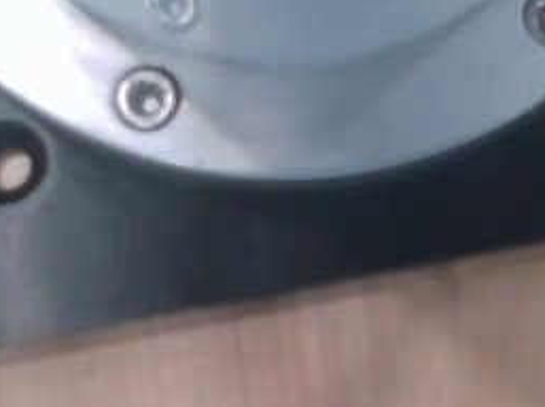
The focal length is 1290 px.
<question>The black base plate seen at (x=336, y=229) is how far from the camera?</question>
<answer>6.5 inches from the camera.</answer>
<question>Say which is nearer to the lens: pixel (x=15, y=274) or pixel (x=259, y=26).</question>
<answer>Pixel (x=259, y=26), it seems.</answer>
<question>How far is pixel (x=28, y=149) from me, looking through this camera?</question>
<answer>Maybe 7.0 inches.</answer>
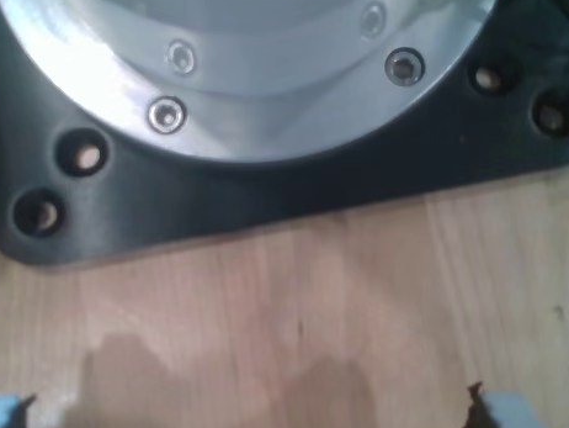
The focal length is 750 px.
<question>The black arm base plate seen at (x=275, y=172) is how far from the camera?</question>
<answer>6.5 inches from the camera.</answer>
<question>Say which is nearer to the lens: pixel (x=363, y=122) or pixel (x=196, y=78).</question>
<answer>Pixel (x=196, y=78), it seems.</answer>
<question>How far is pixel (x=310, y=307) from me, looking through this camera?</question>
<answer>Maybe 7.0 inches.</answer>
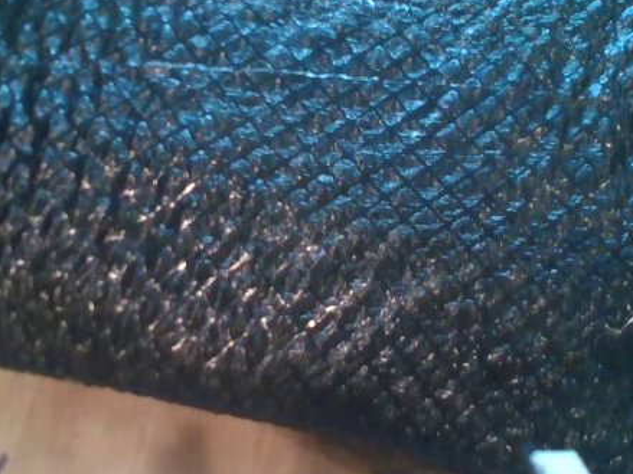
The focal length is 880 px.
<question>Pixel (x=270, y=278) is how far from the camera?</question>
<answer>9.7 inches from the camera.</answer>
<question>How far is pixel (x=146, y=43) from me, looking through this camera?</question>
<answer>Maybe 10.8 inches.</answer>
